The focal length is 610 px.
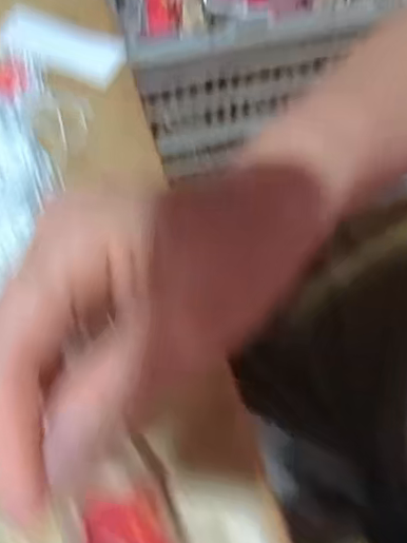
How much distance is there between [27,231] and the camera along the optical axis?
0.32 meters

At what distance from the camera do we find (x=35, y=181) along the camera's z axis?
33.6 cm

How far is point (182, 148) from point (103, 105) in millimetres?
277

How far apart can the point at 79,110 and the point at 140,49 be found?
17.6 cm

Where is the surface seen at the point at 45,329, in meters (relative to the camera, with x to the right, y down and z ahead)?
(-0.042, 0.015, 0.160)

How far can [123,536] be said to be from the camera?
0.20 meters

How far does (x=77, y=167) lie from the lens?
35.3 cm

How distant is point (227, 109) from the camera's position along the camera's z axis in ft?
1.96

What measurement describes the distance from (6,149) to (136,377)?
21.5 centimetres

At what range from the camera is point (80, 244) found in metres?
0.17

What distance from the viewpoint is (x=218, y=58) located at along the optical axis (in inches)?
21.05

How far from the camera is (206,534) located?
0.27 m

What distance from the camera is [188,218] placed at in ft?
0.61

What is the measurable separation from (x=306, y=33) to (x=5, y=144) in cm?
31.1

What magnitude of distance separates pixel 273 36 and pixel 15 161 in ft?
0.96

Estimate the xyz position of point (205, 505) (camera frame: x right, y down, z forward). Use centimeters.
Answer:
(-0.1, 10.1, 27.5)

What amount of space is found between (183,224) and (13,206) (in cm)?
17.1

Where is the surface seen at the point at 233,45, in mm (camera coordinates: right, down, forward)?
(25, -199, 528)
